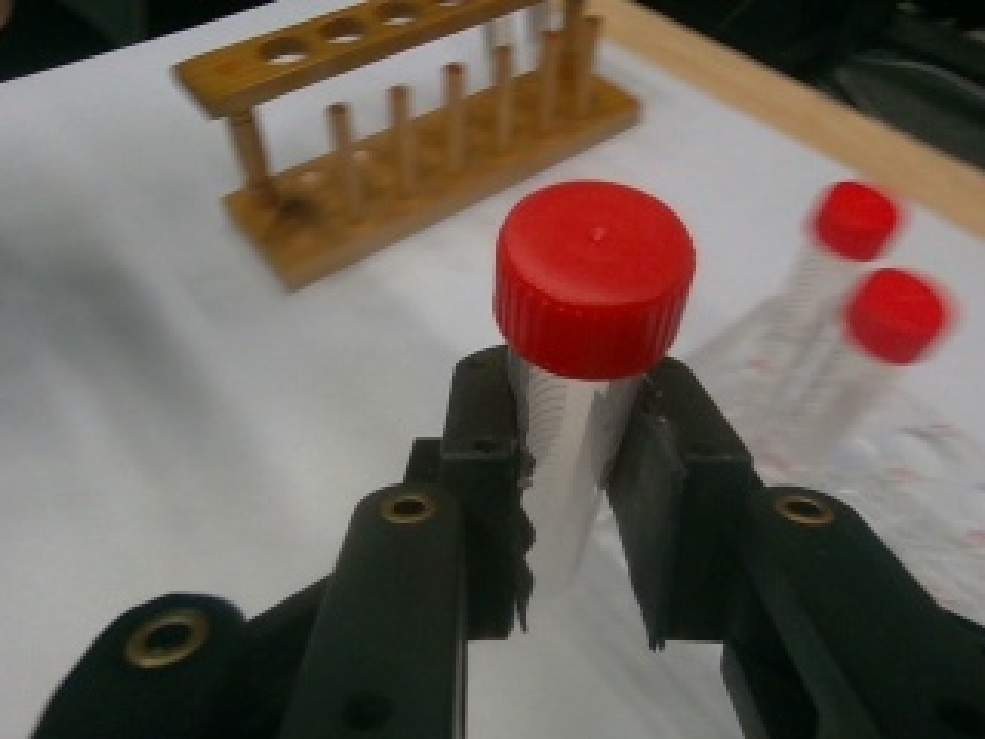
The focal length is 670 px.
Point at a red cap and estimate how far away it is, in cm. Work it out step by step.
Pixel: (595, 241)
Endpoints: (588, 378), (600, 184)
Apparent size = √((600 - 588)² + (378 - 184)²) = 194 px
Physical size ≈ 1.8 cm
Distance = focal length × physical size / apparent size = 670 × 1.8 / 194 = 6.2 cm
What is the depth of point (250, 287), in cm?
31.7
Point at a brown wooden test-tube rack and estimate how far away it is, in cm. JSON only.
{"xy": [327, 210], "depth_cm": 32.9}
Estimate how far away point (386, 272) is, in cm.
32.6
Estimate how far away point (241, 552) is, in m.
0.24
